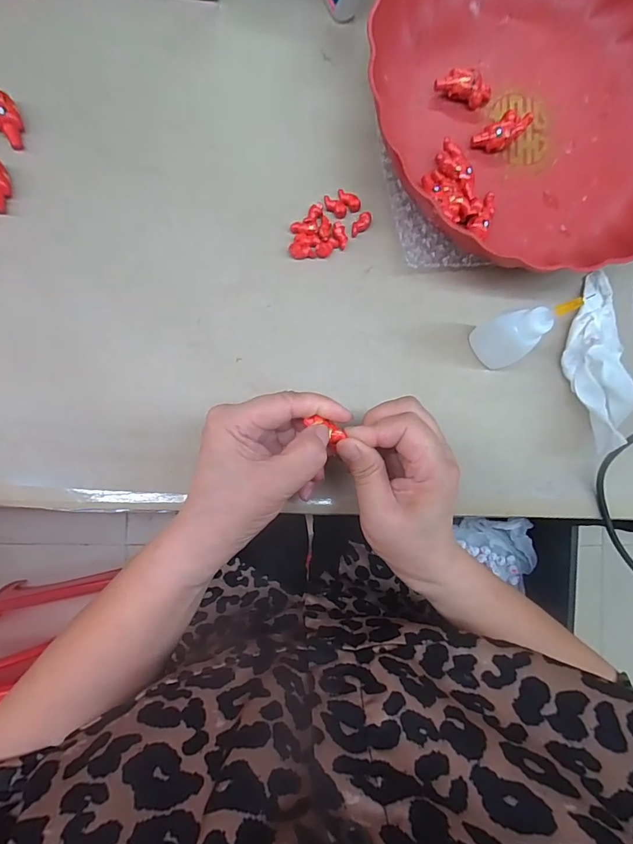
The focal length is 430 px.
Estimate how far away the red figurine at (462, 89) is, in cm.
30.4
